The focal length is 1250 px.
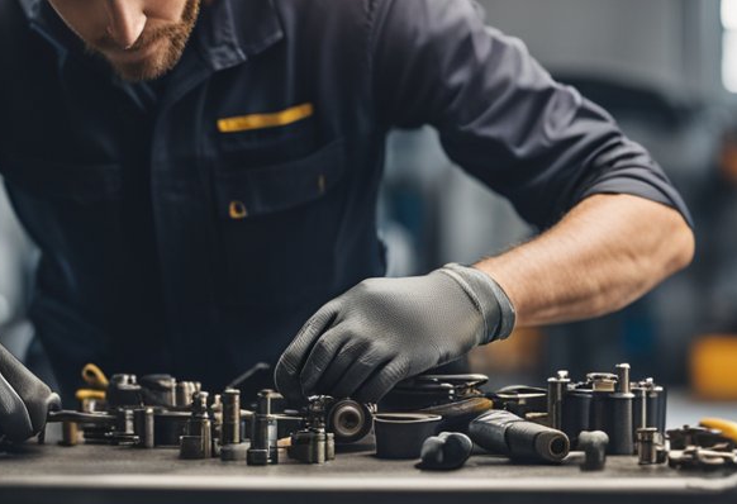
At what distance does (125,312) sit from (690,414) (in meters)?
5.39

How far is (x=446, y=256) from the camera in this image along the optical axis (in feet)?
25.7

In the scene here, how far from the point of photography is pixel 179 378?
1611 mm

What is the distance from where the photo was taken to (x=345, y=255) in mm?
1715

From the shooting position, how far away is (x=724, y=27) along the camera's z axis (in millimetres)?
8034

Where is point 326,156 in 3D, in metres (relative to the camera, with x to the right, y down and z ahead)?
(-0.06, -0.13, 1.64)

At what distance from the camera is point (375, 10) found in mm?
1586

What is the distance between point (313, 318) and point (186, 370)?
492mm

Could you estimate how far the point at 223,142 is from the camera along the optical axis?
159cm

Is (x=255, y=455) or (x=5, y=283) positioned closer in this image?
(x=255, y=455)

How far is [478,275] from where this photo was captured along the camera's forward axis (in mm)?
1303

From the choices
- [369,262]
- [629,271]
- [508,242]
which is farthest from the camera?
[508,242]

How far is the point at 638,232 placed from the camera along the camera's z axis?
1435 millimetres

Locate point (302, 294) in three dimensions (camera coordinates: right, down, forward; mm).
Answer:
(-89, 56, 1660)

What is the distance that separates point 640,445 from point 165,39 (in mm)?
843

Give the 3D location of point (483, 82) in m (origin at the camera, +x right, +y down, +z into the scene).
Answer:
(0.14, -0.21, 1.56)

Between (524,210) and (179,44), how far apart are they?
0.48 meters

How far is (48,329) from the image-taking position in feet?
5.56

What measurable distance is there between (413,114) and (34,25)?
1.64 feet

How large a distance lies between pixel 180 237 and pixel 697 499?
3.06 ft

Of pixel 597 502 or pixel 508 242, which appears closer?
pixel 597 502

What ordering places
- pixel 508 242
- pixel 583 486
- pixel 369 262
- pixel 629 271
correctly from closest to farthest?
pixel 583 486 < pixel 629 271 < pixel 369 262 < pixel 508 242

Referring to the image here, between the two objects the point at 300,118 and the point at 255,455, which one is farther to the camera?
the point at 300,118
